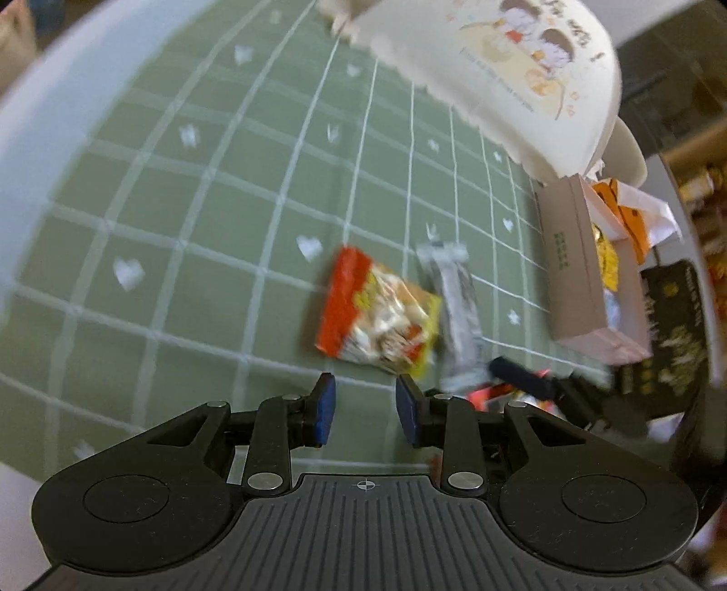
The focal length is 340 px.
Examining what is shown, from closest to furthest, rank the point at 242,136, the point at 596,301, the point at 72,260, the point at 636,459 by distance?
the point at 636,459 < the point at 72,260 < the point at 242,136 < the point at 596,301

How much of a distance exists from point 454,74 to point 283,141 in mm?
245

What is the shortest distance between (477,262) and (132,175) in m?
0.27

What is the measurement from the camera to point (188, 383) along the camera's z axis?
147 millimetres

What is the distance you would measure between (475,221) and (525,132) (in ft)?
0.60

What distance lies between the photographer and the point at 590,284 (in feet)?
0.96

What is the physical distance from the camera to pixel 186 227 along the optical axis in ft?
0.55

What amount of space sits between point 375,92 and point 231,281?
0.23 metres

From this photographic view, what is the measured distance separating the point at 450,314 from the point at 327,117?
0.589ft

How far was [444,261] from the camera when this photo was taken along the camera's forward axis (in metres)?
0.26

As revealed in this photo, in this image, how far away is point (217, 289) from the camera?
6.61 inches

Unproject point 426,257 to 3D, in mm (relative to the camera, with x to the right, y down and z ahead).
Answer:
(46, -33, 252)

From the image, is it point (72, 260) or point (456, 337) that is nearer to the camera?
point (72, 260)

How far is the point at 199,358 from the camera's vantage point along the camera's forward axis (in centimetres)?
15.3

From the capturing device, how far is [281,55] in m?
0.23

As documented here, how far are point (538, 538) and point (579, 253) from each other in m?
0.35

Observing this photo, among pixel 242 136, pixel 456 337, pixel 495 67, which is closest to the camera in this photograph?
pixel 242 136

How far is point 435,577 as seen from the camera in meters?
0.04

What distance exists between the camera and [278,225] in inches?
7.70

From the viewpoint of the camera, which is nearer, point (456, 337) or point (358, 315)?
point (358, 315)

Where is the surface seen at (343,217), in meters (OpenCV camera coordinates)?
(-0.014, -0.056, 0.222)

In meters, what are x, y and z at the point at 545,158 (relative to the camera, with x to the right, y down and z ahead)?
(0.238, -0.189, 0.374)

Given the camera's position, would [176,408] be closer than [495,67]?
Yes
